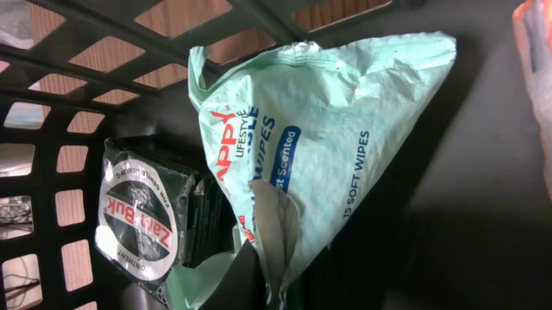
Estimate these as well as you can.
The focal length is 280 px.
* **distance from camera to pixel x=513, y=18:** 7 centimetres.
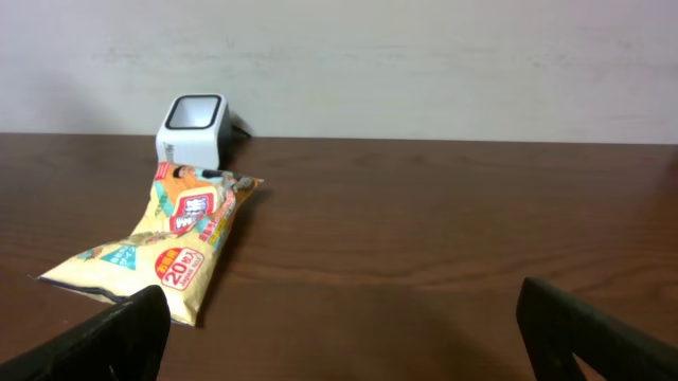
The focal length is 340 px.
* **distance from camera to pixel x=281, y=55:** 55 centimetres.
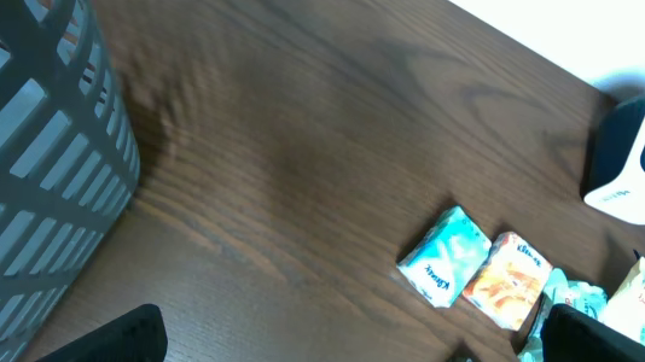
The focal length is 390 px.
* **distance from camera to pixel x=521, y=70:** 43 centimetres.
